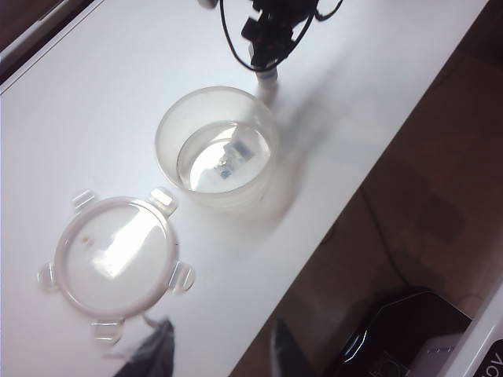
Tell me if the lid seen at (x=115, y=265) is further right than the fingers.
no
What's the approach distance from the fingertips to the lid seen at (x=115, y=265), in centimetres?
About 29.7 centimetres along the axis.
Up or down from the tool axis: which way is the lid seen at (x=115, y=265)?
Move down.
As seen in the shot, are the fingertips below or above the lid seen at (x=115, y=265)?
The fingertips appear below the lid seen at (x=115, y=265) in the shot.
